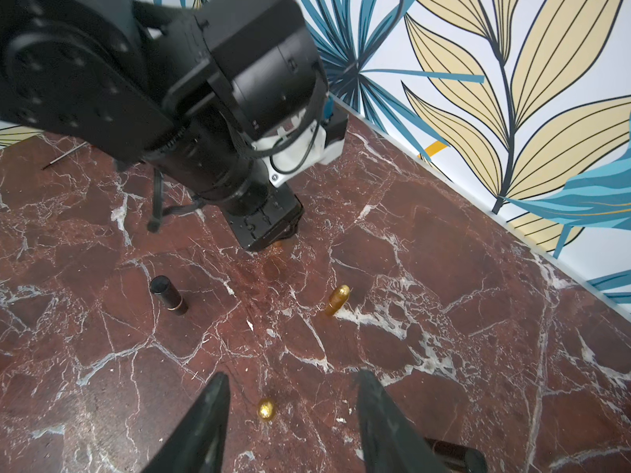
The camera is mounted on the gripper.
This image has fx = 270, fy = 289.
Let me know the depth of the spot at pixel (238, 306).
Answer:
13.4 inches.
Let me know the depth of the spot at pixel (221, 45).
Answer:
5.1 inches.
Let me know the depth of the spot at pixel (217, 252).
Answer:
14.5 inches.
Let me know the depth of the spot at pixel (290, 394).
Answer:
12.1 inches.
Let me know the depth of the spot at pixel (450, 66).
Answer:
17.2 inches.
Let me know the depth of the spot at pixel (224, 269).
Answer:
14.1 inches.
